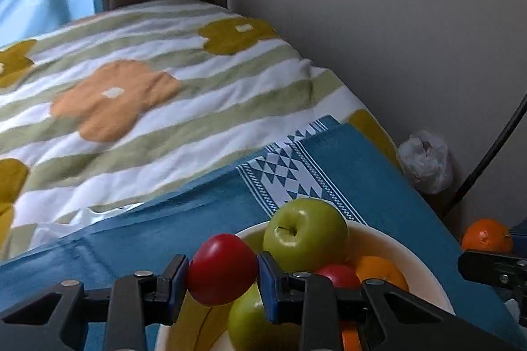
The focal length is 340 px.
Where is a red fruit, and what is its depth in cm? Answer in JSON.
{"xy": [223, 270], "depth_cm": 13.3}
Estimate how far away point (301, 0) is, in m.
0.91
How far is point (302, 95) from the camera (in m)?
0.67
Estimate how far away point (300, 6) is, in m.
0.92
